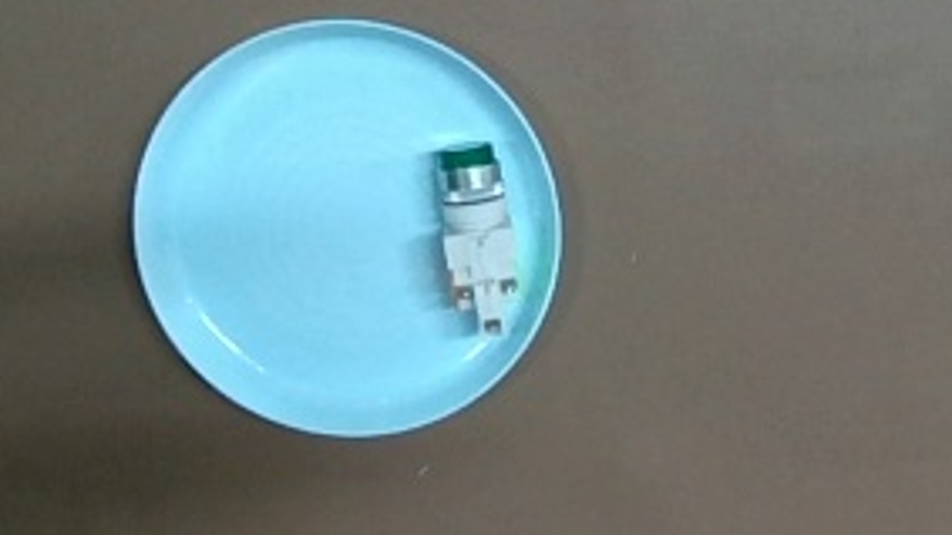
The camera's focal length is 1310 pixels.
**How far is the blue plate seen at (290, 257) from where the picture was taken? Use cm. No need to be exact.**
58 cm

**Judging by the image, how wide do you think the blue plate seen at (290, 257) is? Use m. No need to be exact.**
0.18 m

